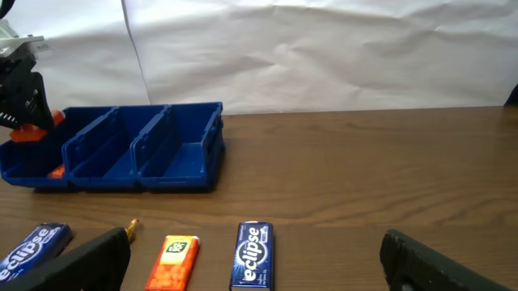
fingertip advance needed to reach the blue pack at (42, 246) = 12 cm
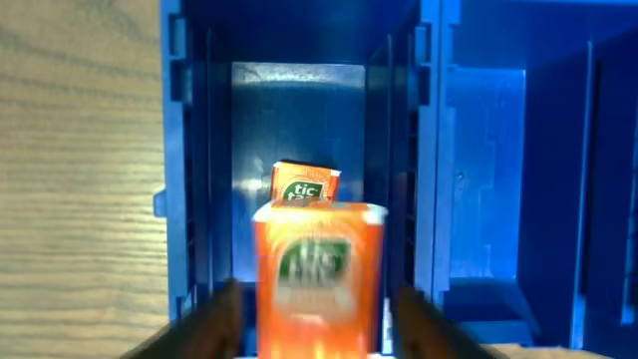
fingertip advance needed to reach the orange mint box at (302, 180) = 9 cm
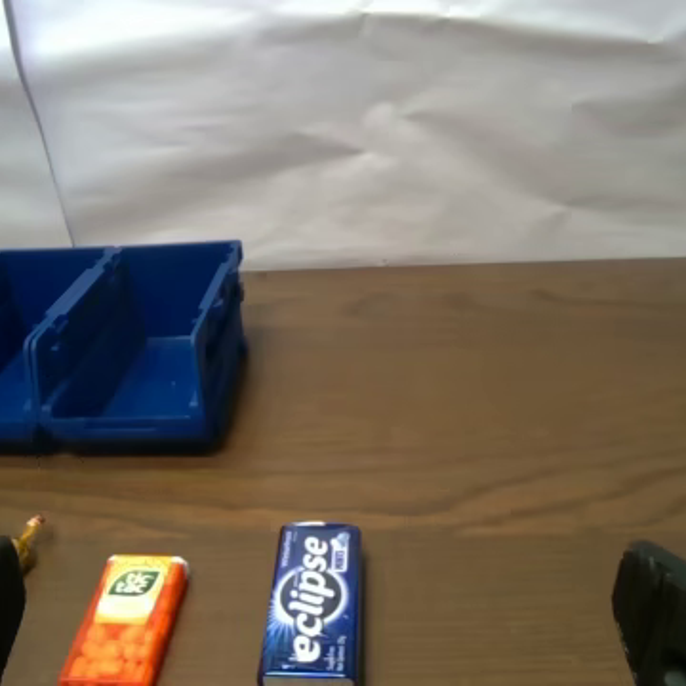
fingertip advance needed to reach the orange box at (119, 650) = 9 cm
